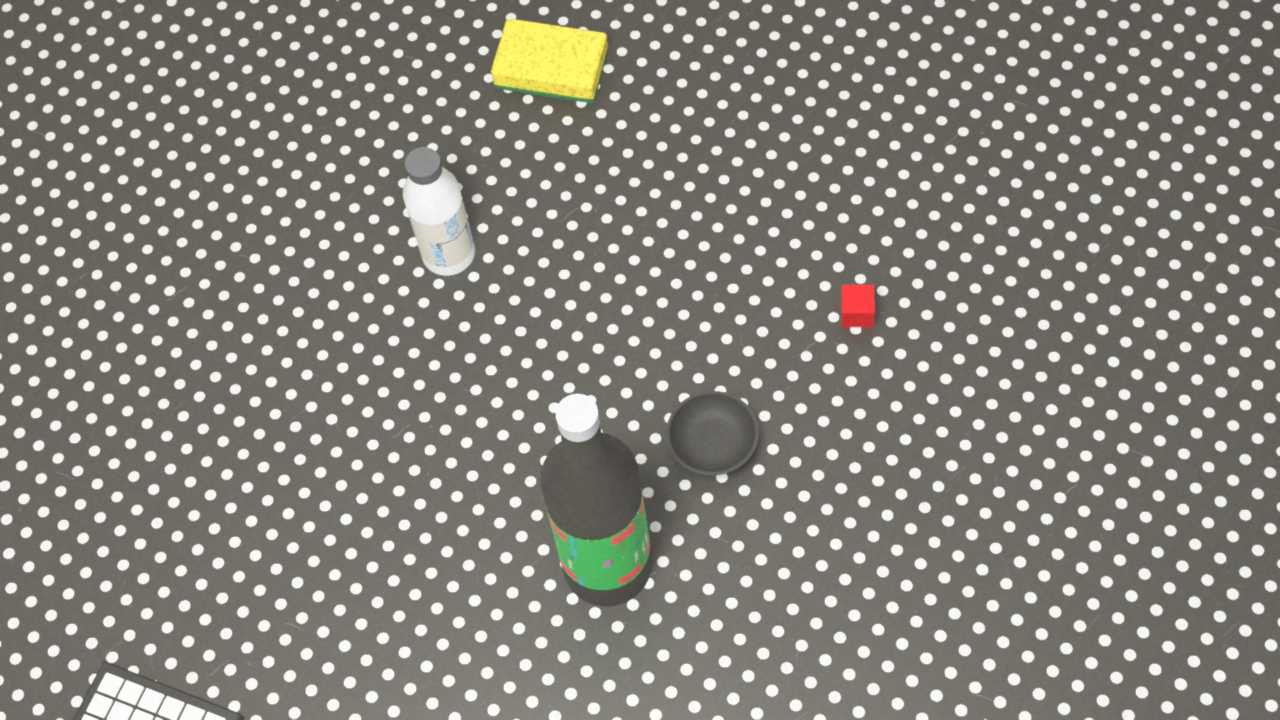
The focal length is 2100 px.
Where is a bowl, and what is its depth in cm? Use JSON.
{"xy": [712, 433], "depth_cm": 181.2}
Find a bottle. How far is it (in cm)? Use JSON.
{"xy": [596, 508], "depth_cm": 157.6}
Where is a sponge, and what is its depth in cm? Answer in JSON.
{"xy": [550, 60], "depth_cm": 196.7}
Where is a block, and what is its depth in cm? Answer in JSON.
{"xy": [857, 306], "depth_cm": 183.2}
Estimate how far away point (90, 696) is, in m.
1.728
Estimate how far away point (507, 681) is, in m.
1.728
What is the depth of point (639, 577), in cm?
172.8
